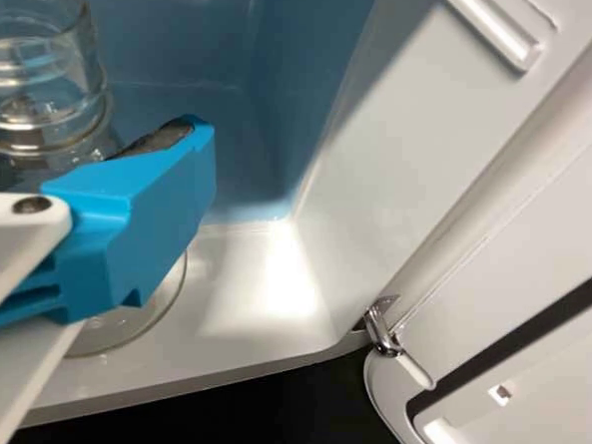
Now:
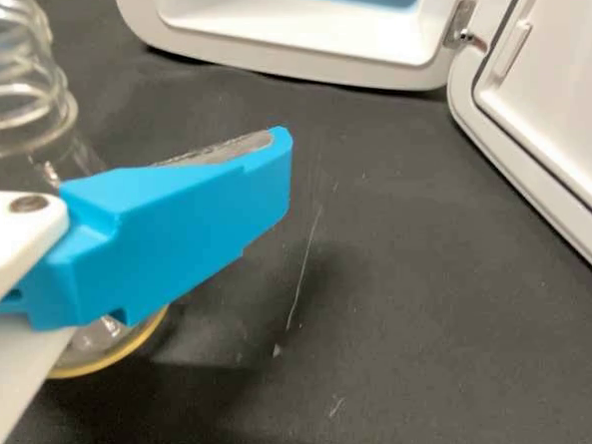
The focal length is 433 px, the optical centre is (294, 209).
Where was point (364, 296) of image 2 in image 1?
out of view
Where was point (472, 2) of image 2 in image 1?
[395, 296]
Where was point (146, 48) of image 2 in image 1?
out of view
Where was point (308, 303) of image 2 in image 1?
out of view
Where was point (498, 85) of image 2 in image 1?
[450, 428]
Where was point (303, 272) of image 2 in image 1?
out of view
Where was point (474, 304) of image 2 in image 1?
out of view
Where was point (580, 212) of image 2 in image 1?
out of view
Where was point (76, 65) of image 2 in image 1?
out of view
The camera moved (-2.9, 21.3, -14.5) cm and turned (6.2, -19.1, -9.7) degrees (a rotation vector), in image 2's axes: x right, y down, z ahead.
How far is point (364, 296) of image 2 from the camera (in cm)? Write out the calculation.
Match in image 1: out of view, so can't triangulate
Depth ≈ 22.8 cm
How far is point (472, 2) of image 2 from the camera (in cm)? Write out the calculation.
Match in image 1: (395, 296)
Lens distortion: small
With the camera's turn undone = (395, 296) rotated by (-6.2, 19.1, 9.7) degrees = (548, 396)
Disparity in y = 396 - 2 = 394 px
Pixels from centre = 396 - 209 = 187 px
Depth = (focal length · move down - pixels from centre · move ahead) / disparity = (433 · 21.3 - 187 · (-14.5)) / 394 = (9222.9 - (-2711.5)) / 394 = 11934.4 / 394 = 30.3 cm
